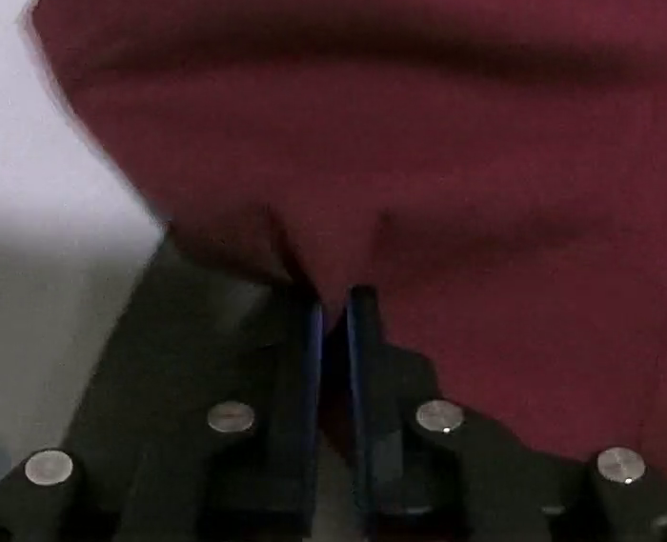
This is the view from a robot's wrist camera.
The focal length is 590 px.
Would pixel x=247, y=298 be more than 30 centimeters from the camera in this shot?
nope

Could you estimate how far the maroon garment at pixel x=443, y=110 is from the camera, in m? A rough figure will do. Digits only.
0.13

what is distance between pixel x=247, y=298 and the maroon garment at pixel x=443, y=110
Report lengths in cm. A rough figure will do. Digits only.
6

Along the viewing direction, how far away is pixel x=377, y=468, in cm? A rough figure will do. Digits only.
7

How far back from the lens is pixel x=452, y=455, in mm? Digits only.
75

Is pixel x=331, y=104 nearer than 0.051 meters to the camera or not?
nope

